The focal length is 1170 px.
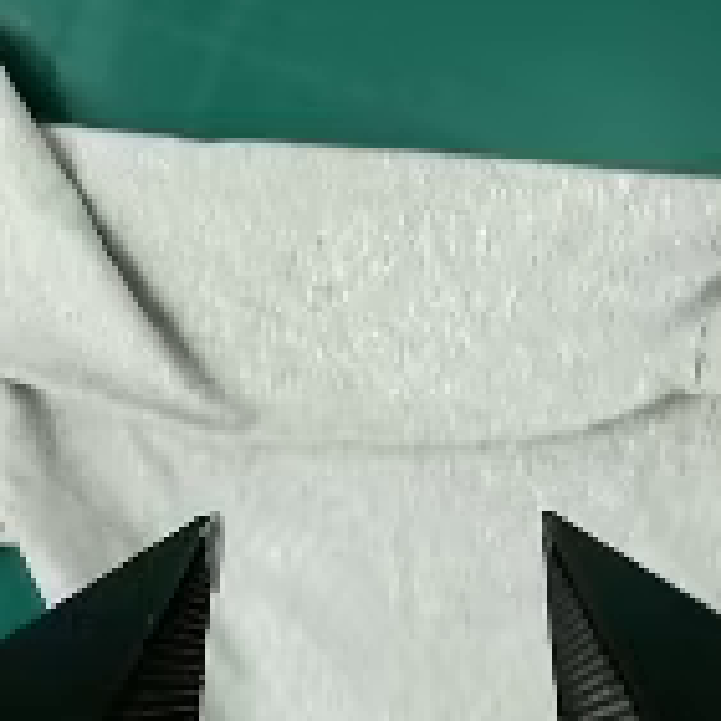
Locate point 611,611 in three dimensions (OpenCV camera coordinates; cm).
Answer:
(3.0, 3.0, 14.1)

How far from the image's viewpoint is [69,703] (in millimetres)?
107

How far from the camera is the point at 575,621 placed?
15.7 centimetres

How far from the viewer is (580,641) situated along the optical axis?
0.15 m

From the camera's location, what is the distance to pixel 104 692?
11.2 centimetres

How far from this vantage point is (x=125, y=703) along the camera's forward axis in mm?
118

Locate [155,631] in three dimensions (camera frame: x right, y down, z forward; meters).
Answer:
(-0.022, 0.030, 0.127)

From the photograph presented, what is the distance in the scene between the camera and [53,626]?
0.12 m

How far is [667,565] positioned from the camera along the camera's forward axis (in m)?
0.36

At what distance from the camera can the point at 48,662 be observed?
11.5 centimetres

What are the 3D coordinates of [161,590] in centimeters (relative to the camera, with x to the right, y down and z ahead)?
(-2.3, 2.7, 13.5)

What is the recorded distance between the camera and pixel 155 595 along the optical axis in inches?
5.28
